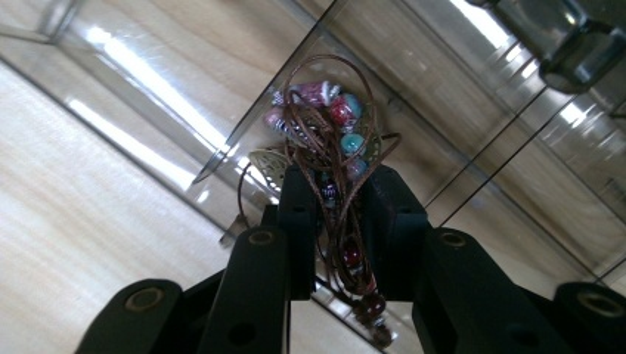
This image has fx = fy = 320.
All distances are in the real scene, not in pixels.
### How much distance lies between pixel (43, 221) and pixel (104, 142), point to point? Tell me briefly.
44 mm or so.

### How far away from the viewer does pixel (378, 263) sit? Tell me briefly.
Somewhere near 81 mm.

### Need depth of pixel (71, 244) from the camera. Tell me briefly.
Approximately 132 mm.

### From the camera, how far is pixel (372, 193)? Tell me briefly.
Around 86 mm.

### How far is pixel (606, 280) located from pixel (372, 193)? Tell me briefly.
Just about 119 mm.

